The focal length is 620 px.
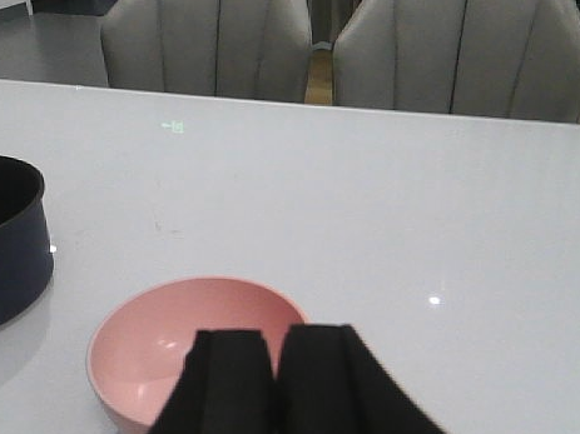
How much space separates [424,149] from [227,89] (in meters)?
0.74

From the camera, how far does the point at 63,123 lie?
0.84 meters

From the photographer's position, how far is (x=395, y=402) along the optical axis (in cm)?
9.4

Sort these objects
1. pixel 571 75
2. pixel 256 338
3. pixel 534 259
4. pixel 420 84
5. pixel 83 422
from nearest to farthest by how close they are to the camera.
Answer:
pixel 256 338 < pixel 83 422 < pixel 534 259 < pixel 571 75 < pixel 420 84

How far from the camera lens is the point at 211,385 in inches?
3.89

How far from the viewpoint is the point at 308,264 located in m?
0.55

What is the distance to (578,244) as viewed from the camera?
578mm

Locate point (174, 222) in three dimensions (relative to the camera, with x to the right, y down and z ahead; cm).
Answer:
(-11.5, 0.5, 60.9)

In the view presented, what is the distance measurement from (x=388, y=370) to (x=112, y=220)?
32.0 cm

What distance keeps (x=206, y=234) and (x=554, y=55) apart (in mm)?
826

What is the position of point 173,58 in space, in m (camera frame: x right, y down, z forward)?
(-0.265, -0.362, 1.389)

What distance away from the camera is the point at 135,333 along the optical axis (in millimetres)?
399

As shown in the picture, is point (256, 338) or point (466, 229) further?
point (466, 229)

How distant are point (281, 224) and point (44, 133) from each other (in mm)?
399

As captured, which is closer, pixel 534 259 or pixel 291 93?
pixel 534 259

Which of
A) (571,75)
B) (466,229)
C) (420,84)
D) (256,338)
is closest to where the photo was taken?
(256,338)

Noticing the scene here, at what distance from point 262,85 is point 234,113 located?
0.48 m

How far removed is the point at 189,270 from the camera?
0.54 meters

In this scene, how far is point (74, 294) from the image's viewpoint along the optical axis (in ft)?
1.64

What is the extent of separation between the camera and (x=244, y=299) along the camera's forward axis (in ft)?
1.39

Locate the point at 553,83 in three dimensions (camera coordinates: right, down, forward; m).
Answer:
(0.469, -0.240, 1.131)

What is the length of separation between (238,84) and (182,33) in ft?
0.56

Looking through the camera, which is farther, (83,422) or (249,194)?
(249,194)
